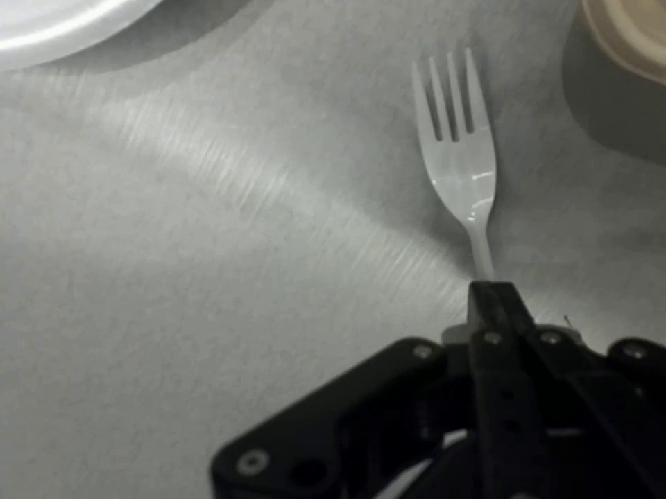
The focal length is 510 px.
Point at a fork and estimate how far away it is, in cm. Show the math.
Pixel: (459, 154)
Edges: (428, 176), (495, 160)
Size in the image = sqrt((495 - 428)^2 + (176 - 160)^2) = 69 px
True size: about 2.3 cm
Distance = focal length * true size / size in the image = 510 * 2.3 / 69 = 17.0 cm
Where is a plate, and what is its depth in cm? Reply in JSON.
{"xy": [9, 33], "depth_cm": 14.1}
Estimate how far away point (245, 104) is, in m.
0.168
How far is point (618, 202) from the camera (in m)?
0.176
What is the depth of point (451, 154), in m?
0.171
